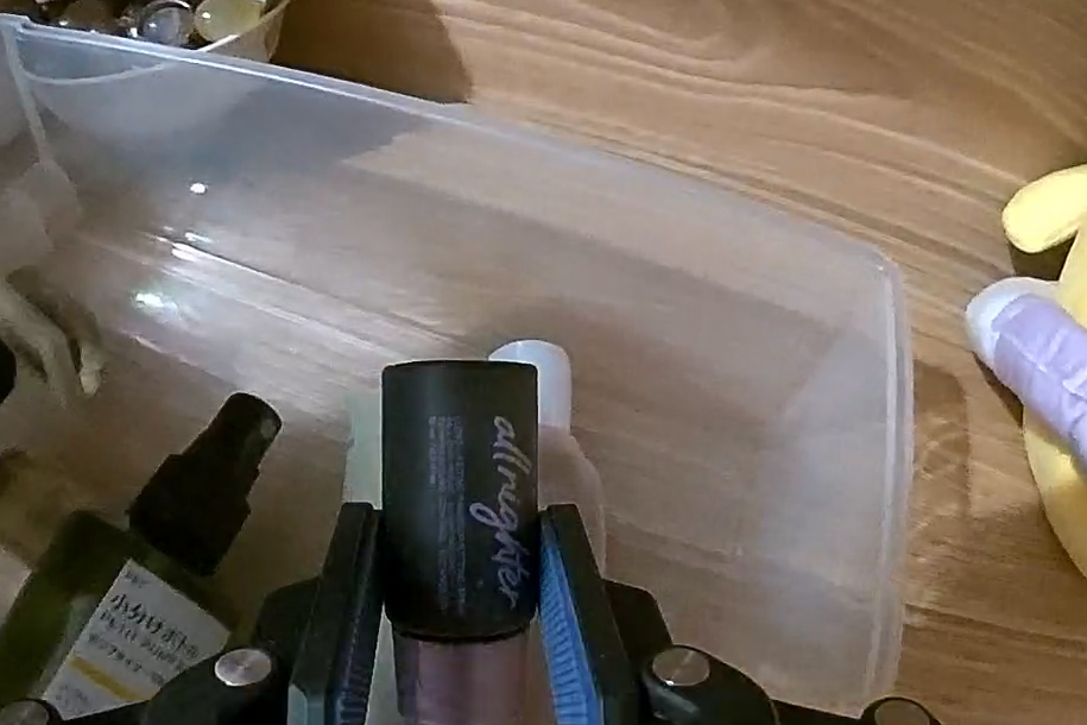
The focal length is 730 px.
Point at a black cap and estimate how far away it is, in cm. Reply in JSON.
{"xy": [190, 511], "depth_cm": 13.8}
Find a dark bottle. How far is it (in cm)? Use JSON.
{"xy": [111, 612], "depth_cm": 11.4}
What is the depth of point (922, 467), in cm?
18.9
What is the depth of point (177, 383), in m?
0.20
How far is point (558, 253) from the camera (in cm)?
16.9
